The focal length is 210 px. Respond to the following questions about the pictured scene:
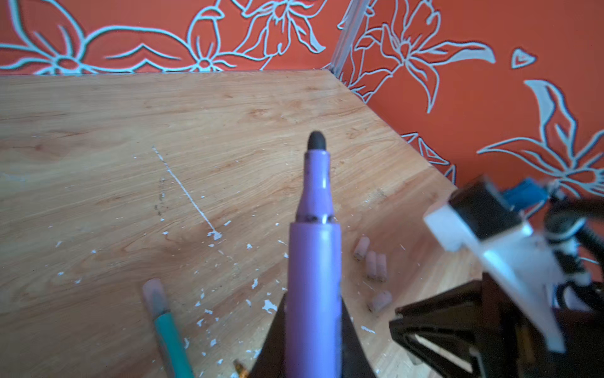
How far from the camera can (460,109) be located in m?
0.56

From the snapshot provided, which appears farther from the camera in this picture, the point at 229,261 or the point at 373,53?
the point at 373,53

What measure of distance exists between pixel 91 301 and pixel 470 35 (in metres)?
0.79

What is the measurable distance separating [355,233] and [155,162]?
323 millimetres

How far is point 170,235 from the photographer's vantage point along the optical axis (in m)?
0.26

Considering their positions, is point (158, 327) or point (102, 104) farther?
point (102, 104)

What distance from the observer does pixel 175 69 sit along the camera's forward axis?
47.7 centimetres

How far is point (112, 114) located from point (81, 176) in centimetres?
12.1

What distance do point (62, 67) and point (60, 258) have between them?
1.148 ft

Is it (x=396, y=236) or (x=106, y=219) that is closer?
(x=106, y=219)

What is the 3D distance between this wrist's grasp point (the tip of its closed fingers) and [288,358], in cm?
4.1

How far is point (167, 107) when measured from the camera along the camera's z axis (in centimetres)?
38.3

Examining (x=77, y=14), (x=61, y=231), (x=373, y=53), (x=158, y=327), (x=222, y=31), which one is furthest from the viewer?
(x=373, y=53)

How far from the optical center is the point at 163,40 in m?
0.43

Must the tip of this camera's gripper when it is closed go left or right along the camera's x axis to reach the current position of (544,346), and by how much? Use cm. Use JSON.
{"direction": "right", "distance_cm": 13.1}

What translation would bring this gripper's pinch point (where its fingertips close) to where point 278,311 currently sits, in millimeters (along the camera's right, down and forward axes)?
(-10, -4, -12)

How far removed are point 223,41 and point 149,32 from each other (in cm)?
14.7

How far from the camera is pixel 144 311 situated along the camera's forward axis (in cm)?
20.9

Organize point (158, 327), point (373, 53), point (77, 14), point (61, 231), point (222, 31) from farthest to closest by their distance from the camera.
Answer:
point (373, 53) > point (222, 31) > point (77, 14) > point (61, 231) > point (158, 327)

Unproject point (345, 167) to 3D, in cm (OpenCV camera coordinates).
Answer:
(8.1, -2.8, 44.3)

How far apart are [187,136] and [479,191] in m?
0.39

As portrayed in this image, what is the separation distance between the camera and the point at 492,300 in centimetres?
15.0

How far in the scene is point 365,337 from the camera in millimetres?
259

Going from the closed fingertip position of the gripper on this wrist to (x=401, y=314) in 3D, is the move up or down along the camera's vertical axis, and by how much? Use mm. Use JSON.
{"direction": "down", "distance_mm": 66}

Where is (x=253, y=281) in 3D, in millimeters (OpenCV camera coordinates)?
(-65, 113, 257)

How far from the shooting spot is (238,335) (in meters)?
0.22

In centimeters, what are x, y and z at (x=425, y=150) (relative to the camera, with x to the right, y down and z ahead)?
(36.3, -9.0, 65.1)
